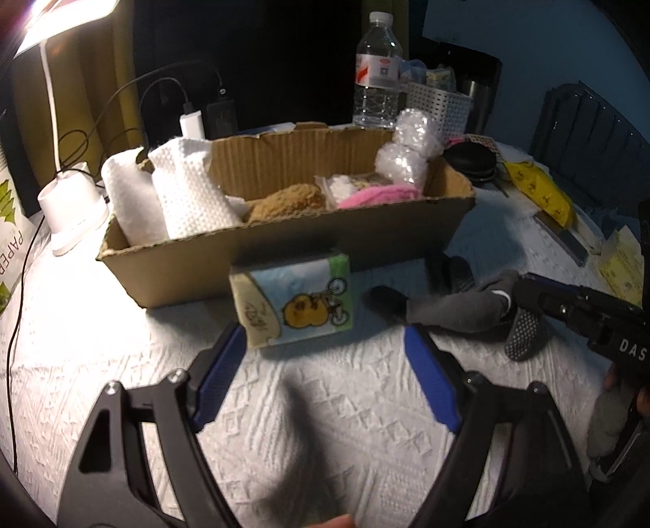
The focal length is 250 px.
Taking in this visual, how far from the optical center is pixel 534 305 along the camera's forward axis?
0.11m

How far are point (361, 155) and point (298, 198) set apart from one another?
0.363 feet

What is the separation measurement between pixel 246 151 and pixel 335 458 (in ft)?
0.80

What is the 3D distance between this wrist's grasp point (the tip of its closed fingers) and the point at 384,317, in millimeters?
52

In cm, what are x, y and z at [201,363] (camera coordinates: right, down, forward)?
(-4.5, 3.8, 8.0)

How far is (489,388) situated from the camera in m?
0.06

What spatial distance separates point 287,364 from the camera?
0.452 ft

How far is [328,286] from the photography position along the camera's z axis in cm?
13.2

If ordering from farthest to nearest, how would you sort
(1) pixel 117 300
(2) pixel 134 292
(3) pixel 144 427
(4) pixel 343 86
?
(4) pixel 343 86 > (1) pixel 117 300 > (2) pixel 134 292 > (3) pixel 144 427

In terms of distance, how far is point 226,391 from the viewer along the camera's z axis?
0.09m

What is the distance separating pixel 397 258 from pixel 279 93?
27.62 inches

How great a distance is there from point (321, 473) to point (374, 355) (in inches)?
3.08

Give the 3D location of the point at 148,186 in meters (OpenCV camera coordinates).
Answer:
(-0.133, -0.058, 0.150)

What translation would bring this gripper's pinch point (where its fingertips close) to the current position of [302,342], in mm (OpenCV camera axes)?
(-12, 15, 17)

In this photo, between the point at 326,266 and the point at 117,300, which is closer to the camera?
the point at 326,266

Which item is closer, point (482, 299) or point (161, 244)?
point (161, 244)

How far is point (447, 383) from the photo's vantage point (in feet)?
0.23

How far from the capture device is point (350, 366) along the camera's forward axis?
0.14 meters

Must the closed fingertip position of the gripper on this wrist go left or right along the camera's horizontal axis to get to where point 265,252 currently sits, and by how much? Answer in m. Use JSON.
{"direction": "left", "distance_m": 0.031}

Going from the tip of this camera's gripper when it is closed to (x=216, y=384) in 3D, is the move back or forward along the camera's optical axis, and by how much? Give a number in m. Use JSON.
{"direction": "back", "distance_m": 0.052}

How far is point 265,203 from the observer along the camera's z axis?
0.17m

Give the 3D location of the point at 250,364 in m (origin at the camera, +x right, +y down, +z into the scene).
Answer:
(-0.043, 0.061, 0.136)

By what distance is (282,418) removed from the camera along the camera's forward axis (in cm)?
11.5

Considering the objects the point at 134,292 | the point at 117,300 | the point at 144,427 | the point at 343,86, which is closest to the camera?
the point at 144,427

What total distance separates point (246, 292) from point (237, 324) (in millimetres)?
20

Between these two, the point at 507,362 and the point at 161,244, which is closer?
the point at 161,244

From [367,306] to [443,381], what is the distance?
0.10 metres
